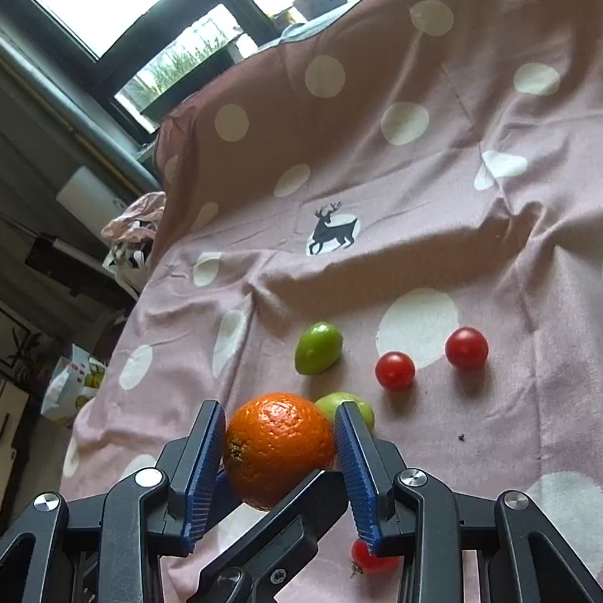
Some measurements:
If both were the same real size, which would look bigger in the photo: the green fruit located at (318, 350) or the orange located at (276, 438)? the orange
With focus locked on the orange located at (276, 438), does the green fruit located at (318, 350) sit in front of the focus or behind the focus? behind the focus
